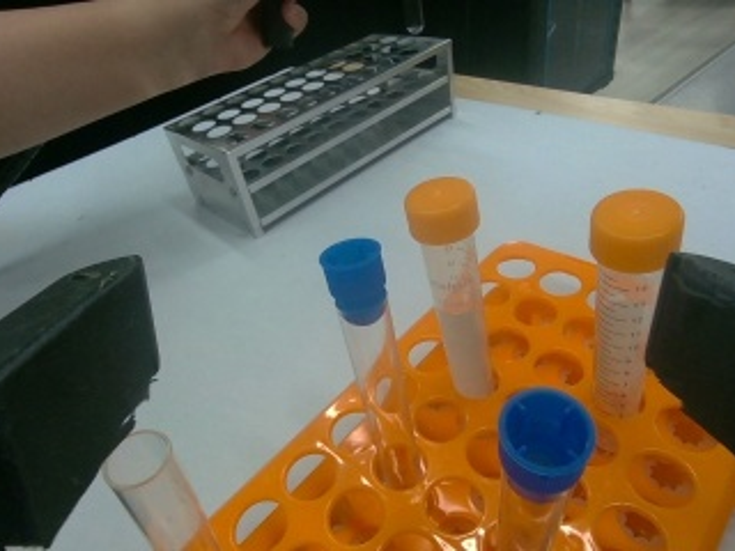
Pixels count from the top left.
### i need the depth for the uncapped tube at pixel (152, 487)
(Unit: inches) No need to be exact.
4 in

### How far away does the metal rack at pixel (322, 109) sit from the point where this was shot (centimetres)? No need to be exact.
38 cm

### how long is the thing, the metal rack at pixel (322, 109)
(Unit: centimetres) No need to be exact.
26 cm

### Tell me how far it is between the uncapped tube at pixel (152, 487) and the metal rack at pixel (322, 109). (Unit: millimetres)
326 mm

